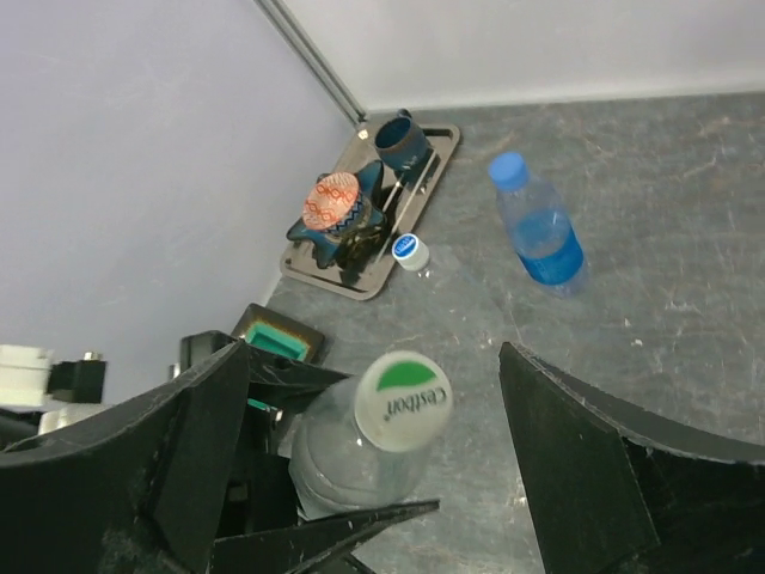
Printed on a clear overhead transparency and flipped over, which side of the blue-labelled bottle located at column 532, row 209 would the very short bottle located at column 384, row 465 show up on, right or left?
right
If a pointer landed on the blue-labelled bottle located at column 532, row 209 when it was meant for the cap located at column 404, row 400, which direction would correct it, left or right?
left
